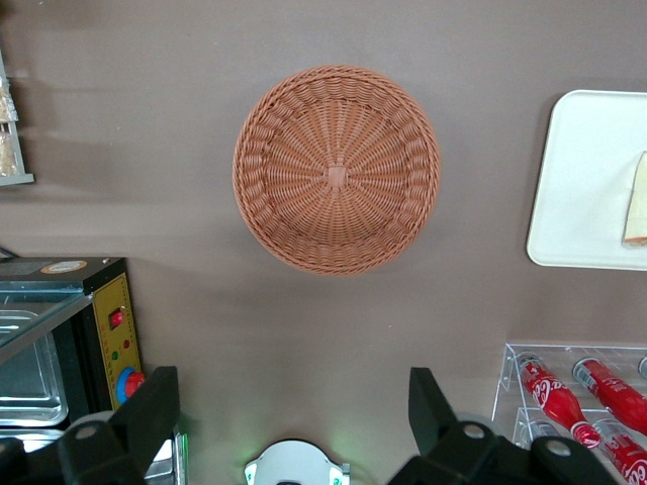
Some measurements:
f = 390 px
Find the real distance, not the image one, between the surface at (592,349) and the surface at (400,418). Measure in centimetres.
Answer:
Approximately 36.0 cm
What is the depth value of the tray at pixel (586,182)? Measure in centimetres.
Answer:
Approximately 59.8 cm
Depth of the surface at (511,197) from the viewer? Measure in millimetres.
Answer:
Approximately 612 mm
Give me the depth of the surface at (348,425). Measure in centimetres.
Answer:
Approximately 73.7 cm
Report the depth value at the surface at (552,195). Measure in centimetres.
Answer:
Approximately 60.5 cm
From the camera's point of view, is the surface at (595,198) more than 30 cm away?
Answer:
Yes
